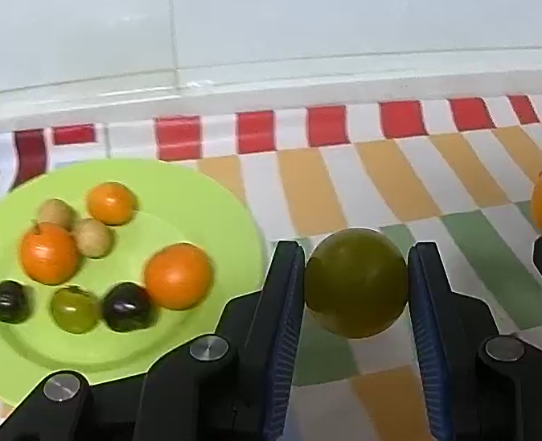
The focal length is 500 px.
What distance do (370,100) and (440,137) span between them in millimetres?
75

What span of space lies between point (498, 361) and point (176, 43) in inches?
15.22

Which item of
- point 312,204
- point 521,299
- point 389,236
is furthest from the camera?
point 312,204

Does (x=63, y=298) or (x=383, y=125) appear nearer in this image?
(x=63, y=298)

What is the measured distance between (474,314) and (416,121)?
1.268 feet

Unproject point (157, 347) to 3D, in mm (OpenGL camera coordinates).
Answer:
(-65, -72, -269)

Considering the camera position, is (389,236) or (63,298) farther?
(389,236)

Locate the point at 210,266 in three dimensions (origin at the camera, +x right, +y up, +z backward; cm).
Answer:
(-3.6, -2.8, -29.2)

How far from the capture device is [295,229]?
35.3cm

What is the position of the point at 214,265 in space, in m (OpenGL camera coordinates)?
(-0.036, -0.029, -0.312)

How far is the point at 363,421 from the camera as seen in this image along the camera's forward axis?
24.2 cm

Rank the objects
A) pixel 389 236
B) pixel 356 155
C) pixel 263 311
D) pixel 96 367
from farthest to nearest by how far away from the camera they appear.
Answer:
pixel 356 155
pixel 389 236
pixel 96 367
pixel 263 311

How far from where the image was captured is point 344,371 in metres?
0.265

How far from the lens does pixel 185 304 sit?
11.13 inches

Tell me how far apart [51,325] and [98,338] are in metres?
0.034

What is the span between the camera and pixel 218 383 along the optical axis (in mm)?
82

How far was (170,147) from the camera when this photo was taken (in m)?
0.424

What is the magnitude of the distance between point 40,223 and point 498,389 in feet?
0.973

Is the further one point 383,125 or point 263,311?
point 383,125

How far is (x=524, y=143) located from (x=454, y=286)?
0.207m

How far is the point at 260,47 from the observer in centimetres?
41.4

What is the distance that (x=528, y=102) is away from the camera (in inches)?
18.37

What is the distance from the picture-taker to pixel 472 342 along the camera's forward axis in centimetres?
8.4
